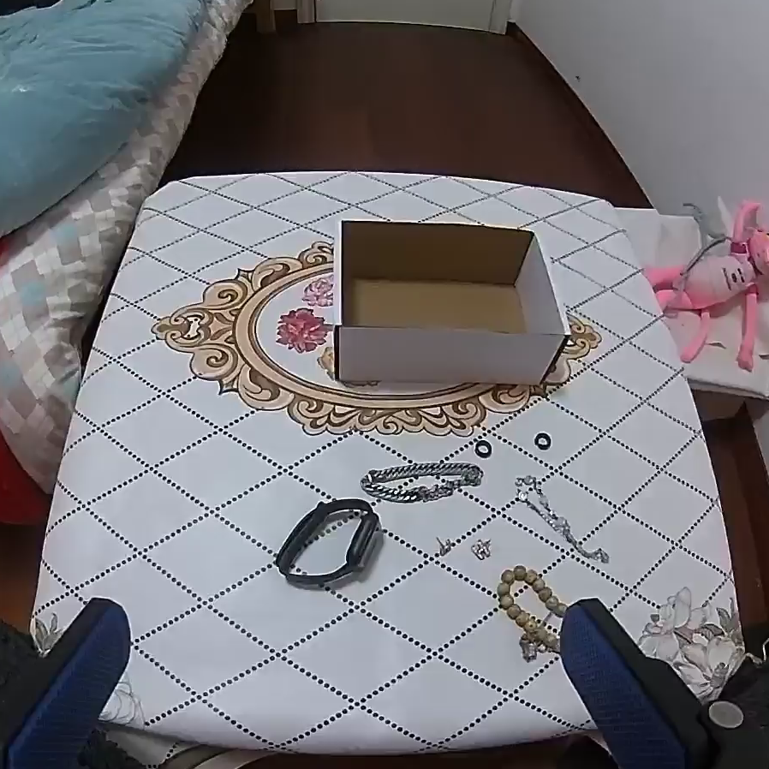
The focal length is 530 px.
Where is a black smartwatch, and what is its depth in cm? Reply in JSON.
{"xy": [363, 538], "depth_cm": 36.1}
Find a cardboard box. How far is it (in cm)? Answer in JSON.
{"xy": [430, 301], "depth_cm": 46.3}
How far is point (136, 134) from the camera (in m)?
0.59
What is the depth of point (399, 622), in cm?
34.7
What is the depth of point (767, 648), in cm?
68.8
